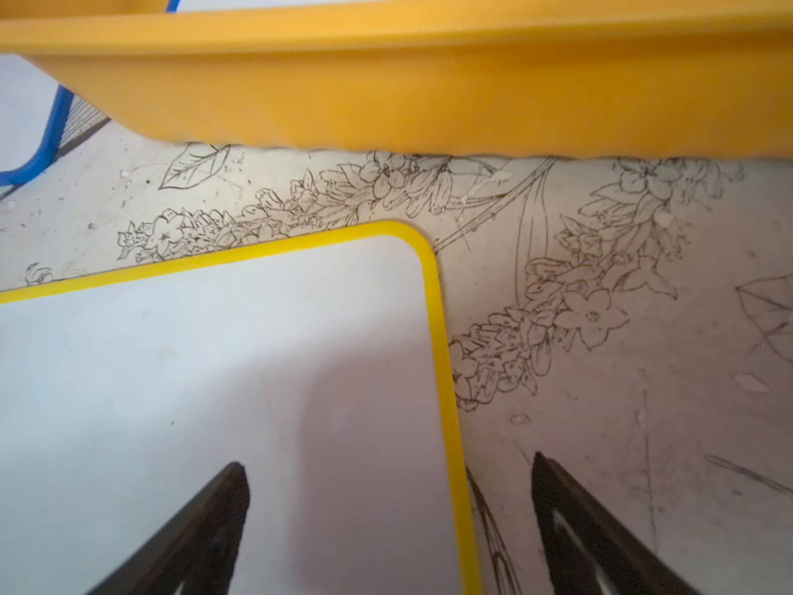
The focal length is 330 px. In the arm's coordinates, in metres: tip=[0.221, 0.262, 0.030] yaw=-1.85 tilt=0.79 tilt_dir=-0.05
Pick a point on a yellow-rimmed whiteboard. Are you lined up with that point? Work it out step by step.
Yellow-rimmed whiteboard: pixel (267, 356)
Spot straight below the gripper: (406, 467)
Gap right in the image ≈ -0.056 m
Gap up in the image ≈ 0.037 m
Image right, in the arm's axes = (cos(yaw), sin(yaw)) = (cos(-1.85), sin(-1.85)) = (-0.276, -0.961)
Image up, in the arm's axes = (-sin(yaw), cos(yaw)) = (0.961, -0.276)
Move = gap right × image right + gap up × image up = -0.056 × (-0.276, -0.961) + 0.037 × (0.961, -0.276) = (0.051, 0.044) m
Target = tip + move = (0.221, 0.262) + (0.051, 0.044) = (0.272, 0.306) m
Length of the move = √(0.051² + 0.044²) = 0.067 m
Lined up (within 0.02 m)? 0.067 ≥ 0.02, so no
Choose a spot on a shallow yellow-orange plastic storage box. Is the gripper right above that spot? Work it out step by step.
Shallow yellow-orange plastic storage box: pixel (515, 77)
Spot straight below the gripper: (406, 467)
Gap right in the image ≈ 0.041 m
Gap up in the image ≈ 0.101 m
Image right, in the arm's axes = (cos(yaw), sin(yaw)) = (cos(-1.85), sin(-1.85)) = (-0.276, -0.961)
Image up, in the arm's axes = (-sin(yaw), cos(yaw)) = (0.961, -0.276)
Move = gap right × image right + gap up × image up = 0.041 × (-0.276, -0.961) + 0.101 × (0.961, -0.276) = (0.086, -0.067) m
Target = tip + move = (0.221, 0.262) + (0.086, -0.067) = (0.307, 0.195) m
Length of the move = √(0.086² + (-0.067)²) = 0.109 m
Lined up (within 0.02 m)? 0.109 ≥ 0.02, so no
